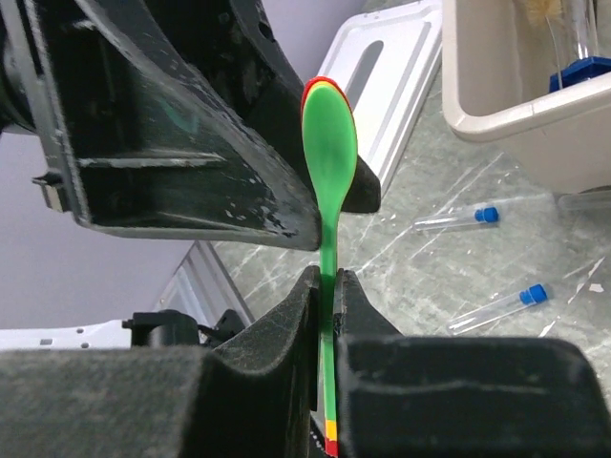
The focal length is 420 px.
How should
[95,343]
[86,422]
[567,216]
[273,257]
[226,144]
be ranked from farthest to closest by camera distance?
[273,257] > [95,343] > [567,216] > [226,144] > [86,422]

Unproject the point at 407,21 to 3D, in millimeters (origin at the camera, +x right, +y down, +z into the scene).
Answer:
(132, -269, 521)

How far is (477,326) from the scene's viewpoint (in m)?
0.327

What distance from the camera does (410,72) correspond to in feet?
1.593

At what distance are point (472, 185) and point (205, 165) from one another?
31.4cm

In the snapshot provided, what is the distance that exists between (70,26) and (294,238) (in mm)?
89

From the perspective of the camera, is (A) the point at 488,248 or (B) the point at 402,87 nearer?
(A) the point at 488,248

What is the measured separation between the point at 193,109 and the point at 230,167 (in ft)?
0.062

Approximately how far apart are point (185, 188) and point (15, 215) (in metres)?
0.562

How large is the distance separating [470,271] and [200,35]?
0.288m

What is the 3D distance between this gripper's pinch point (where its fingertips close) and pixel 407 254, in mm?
273

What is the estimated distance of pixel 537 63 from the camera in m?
0.343

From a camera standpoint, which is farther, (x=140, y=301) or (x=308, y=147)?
(x=140, y=301)

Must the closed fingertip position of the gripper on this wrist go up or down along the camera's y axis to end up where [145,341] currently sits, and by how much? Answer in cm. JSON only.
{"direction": "down", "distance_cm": 8.9}

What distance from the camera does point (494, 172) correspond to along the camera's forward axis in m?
0.368

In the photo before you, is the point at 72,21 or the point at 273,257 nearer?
the point at 72,21

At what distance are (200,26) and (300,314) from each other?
4.44 inches

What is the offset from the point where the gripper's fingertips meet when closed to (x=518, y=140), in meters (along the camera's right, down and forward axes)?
(0.113, -0.069, 0.078)

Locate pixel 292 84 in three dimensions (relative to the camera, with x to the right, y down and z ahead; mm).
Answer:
(-4, -52, 150)

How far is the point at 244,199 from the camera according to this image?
12.7cm

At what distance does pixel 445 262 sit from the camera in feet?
1.216

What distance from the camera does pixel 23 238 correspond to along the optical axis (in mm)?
603

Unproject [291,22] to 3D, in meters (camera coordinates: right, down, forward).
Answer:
(-0.020, -0.312, 0.628)

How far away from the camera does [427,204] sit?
41.0cm

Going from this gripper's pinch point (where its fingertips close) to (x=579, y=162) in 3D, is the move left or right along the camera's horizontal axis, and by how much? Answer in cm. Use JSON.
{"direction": "right", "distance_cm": 16.6}

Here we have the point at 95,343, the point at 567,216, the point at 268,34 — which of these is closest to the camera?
the point at 268,34

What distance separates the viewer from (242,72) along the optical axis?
153mm
